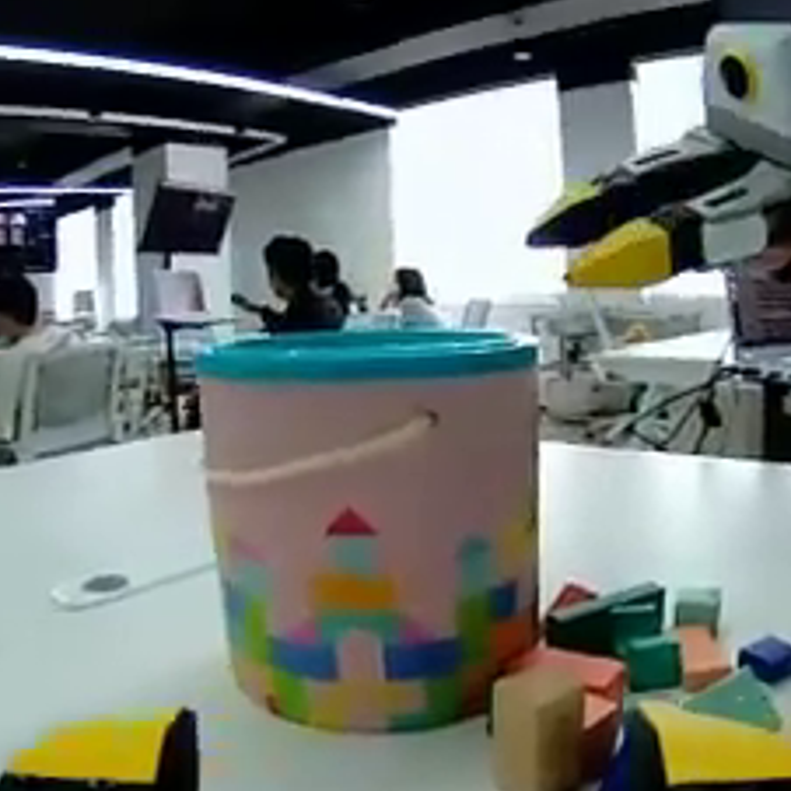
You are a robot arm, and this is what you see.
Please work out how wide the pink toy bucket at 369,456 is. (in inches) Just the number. 7
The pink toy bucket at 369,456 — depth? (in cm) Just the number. 34
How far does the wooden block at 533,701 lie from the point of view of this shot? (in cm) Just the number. 29
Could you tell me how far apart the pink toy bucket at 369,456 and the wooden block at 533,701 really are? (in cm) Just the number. 14
